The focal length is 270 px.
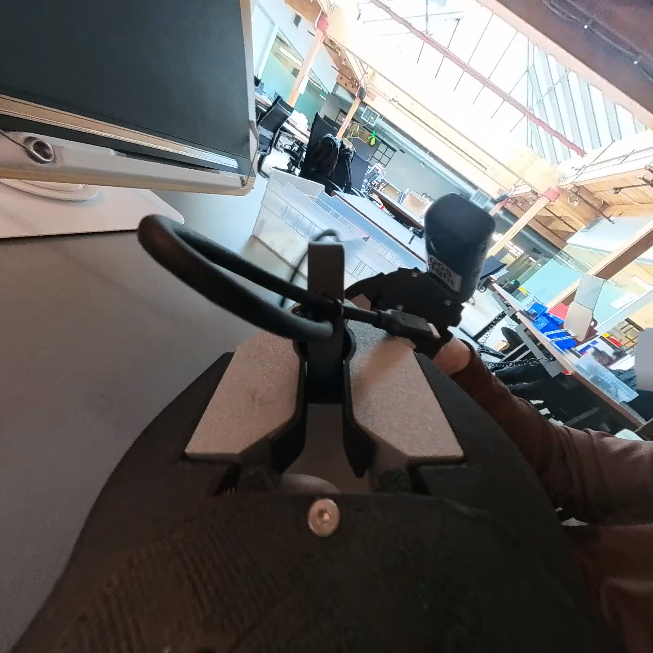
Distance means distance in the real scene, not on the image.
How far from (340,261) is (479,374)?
272 millimetres

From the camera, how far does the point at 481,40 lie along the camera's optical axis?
4.102m

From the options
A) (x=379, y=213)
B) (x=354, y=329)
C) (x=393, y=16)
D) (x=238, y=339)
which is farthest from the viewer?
(x=393, y=16)

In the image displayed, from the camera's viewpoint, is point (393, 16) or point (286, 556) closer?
point (286, 556)

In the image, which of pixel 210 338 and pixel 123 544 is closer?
pixel 123 544

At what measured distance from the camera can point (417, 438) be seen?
6.7 centimetres

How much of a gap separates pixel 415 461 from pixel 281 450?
0.033 meters

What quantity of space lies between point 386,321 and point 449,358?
20.5cm

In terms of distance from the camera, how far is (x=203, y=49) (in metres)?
0.238

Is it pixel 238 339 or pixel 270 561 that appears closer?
pixel 270 561

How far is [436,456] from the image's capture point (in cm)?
6.4

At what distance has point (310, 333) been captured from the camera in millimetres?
73

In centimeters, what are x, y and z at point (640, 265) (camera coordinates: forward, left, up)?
(426.0, -487.9, 95.5)

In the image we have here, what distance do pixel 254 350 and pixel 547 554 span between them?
0.086 metres

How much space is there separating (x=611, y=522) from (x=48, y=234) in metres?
0.634

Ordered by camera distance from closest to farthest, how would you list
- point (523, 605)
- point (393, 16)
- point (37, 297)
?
1. point (523, 605)
2. point (37, 297)
3. point (393, 16)

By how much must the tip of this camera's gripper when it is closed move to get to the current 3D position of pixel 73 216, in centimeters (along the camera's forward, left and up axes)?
(9.7, 22.9, 8.5)

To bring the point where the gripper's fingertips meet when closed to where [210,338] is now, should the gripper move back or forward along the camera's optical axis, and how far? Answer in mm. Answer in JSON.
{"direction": "forward", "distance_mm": 85}

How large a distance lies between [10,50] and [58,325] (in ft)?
0.457

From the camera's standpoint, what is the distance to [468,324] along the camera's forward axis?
14.474 feet

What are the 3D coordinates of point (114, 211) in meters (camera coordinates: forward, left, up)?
(0.287, 0.223, 0.121)

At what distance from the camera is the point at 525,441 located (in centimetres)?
33.5

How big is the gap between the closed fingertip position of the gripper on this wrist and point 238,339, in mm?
135

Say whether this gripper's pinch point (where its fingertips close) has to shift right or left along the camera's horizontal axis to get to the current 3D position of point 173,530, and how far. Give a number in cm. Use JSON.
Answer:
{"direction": "left", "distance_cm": 2.6}

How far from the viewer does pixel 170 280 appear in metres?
0.263

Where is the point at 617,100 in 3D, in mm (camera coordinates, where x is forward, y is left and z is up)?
(2947, -3129, 2434)

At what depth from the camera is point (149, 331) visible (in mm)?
209
